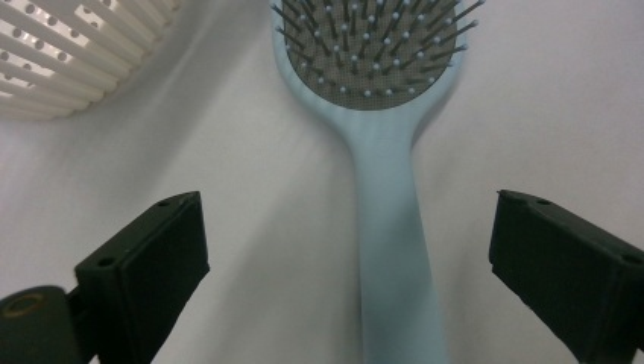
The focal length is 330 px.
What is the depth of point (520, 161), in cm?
13.6
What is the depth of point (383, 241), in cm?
11.9
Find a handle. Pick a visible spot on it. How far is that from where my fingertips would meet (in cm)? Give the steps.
Where the fingertips would meet: pixel (350, 204), depth ≈ 11.4 cm
Handle: pixel (403, 340), depth ≈ 11.6 cm
Ahead = object depth - fingertip depth = 11.6 - 11.4 = 0.2 cm
Right of the fingertips ≈ 1.9 cm
Down from the fingertips ≈ 4.8 cm
Straight-line distance = sqrt(ahead^2 + right^2 + down^2) = sqrt(0.2^2 + 1.9^2 + 4.8^2) = 5.2 cm
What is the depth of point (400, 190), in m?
0.122
